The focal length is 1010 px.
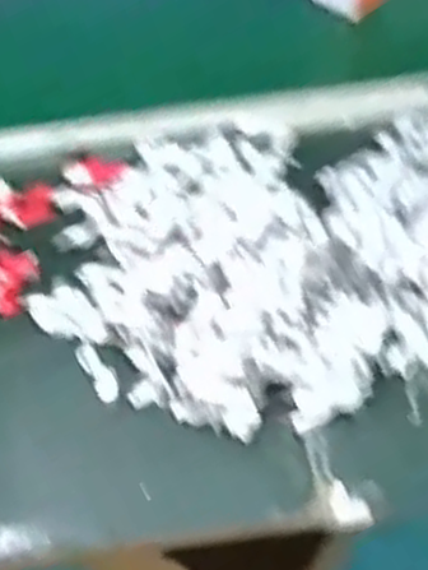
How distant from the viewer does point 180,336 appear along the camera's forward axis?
0.805 m

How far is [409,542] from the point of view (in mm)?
1405

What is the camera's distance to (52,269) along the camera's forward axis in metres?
0.916

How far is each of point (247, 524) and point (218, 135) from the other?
392mm

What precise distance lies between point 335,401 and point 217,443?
99 mm

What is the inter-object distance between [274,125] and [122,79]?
482 millimetres

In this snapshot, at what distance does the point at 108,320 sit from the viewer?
0.849m

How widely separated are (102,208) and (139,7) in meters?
0.494

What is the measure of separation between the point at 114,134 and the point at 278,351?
30.5 centimetres

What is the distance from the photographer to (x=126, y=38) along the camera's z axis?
137.0 centimetres

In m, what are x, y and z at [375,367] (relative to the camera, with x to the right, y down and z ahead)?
(0.131, 0.068, 0.816)

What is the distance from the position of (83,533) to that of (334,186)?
382mm

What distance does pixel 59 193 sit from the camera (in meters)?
0.937

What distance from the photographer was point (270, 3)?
1306 millimetres

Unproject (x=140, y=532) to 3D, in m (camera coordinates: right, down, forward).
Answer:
(-0.055, 0.186, 0.746)

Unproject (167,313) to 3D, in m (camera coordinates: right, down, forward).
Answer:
(-0.037, 0.023, 0.815)

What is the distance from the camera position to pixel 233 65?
1373 mm

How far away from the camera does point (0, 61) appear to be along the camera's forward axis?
141.1 centimetres
